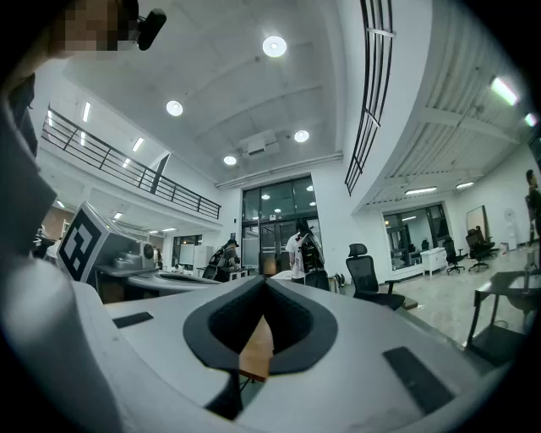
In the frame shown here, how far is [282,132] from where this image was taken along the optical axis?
4073mm

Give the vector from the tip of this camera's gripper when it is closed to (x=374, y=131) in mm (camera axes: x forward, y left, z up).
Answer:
(1527, -1892, 1535)

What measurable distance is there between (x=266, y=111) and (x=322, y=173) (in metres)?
2.998

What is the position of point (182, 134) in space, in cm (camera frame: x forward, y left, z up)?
(378.2, 326.6, 300.3)

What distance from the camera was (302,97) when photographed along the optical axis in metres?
2.895

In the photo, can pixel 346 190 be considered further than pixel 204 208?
No

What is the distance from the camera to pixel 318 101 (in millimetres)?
2952

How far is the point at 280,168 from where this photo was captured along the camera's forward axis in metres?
5.110

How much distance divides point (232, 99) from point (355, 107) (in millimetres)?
3288

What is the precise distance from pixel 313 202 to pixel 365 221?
200.2 centimetres

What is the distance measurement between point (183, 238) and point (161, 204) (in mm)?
3477

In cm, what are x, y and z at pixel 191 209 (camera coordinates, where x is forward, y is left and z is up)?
(433.0, 289.2, 19.9)

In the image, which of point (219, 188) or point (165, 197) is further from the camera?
point (219, 188)

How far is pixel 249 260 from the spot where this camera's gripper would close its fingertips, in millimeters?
5519

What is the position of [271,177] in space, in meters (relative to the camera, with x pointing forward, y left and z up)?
(5.374, -0.119, 1.620)

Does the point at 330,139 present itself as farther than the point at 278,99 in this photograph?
Yes

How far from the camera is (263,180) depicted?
17.991 feet

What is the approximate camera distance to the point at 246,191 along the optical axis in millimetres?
6138

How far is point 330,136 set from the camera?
13.050 ft

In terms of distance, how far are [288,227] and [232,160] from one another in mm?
3418

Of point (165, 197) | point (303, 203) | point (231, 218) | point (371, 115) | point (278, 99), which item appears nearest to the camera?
point (371, 115)

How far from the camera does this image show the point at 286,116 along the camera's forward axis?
3505 mm

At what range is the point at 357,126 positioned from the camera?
2291 millimetres

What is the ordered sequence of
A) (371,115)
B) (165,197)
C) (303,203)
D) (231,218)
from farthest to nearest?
(231,218) → (303,203) → (165,197) → (371,115)

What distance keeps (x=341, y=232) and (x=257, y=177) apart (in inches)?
160.81

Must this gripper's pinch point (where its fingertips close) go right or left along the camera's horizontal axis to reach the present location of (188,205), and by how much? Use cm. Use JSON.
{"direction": "left", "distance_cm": 308.4}

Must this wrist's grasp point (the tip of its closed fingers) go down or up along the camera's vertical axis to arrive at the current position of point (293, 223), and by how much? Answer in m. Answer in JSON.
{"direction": "down", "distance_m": 0.297}
